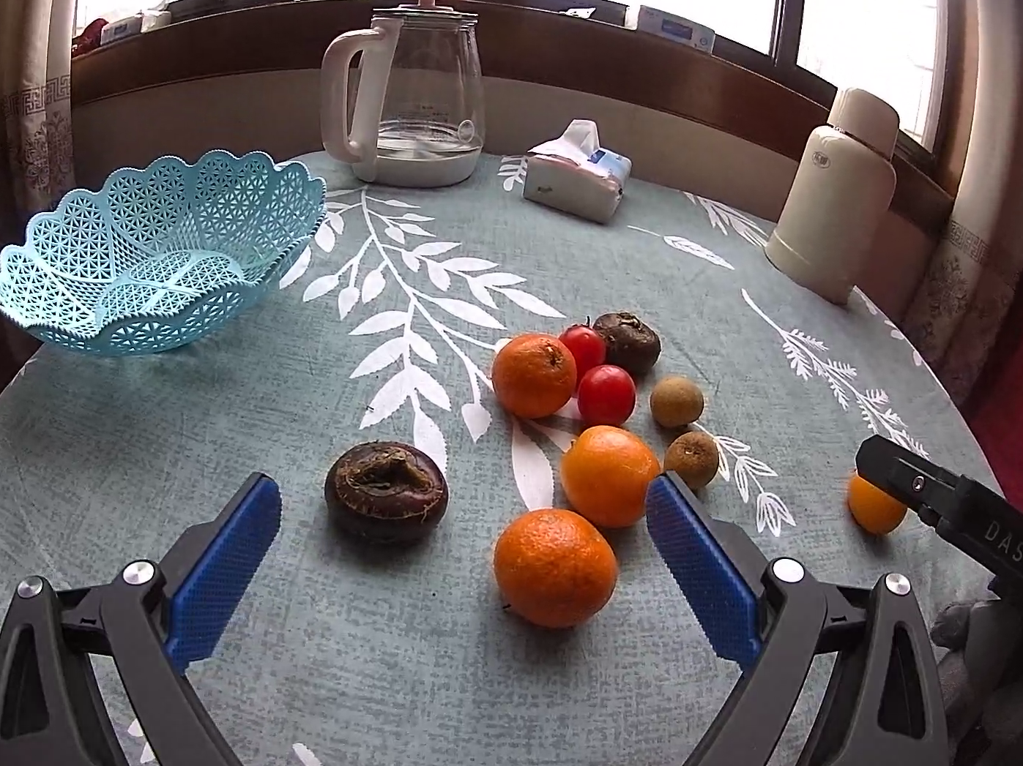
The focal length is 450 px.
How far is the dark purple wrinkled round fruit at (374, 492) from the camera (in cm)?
15.7
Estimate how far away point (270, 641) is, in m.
0.112
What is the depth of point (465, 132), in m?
0.427
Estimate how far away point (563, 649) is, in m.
0.123
